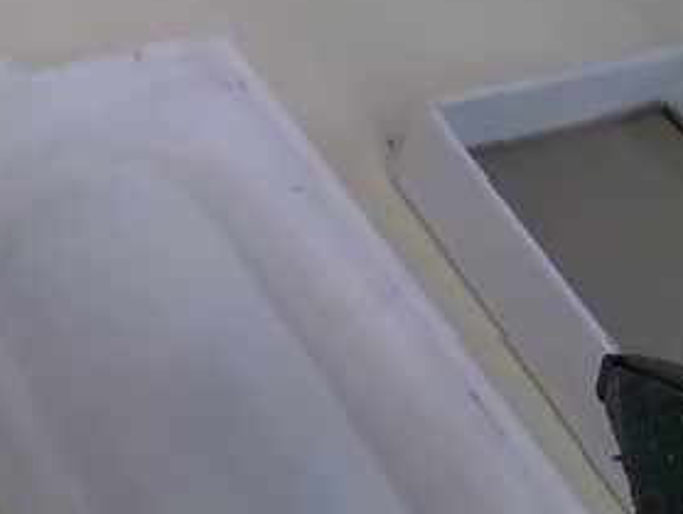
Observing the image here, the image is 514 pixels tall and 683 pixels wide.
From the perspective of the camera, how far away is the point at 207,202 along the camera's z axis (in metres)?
0.197

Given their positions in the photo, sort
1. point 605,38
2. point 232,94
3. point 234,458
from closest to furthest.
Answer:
point 234,458, point 232,94, point 605,38

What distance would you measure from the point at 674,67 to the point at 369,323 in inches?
4.77

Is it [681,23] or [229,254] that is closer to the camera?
[229,254]

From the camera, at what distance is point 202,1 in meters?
0.238

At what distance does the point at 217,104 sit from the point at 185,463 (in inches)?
3.46

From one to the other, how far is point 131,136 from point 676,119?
14.6cm

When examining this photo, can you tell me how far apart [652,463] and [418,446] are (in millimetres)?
82

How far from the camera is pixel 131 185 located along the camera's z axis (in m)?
0.194

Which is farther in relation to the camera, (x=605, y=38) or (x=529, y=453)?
(x=605, y=38)

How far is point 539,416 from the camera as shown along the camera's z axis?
0.627 ft

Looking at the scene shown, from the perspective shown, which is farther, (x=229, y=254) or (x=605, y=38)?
(x=605, y=38)

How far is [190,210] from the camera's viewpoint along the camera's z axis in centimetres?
19.4

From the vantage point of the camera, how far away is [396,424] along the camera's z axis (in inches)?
7.01

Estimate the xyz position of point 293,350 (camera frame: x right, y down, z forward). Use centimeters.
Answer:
(-0.9, 1.7, 18.1)

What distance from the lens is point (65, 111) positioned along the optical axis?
0.655 ft

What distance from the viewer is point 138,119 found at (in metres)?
0.205

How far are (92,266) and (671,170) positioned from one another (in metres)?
0.149

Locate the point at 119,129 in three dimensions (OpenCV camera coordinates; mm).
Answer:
(-47, -27, 201)

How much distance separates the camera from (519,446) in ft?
0.592

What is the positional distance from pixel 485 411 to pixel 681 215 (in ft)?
0.290

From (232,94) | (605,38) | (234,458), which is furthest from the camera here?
(605,38)

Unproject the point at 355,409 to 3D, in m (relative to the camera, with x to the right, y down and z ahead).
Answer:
(0.002, 0.028, 0.177)
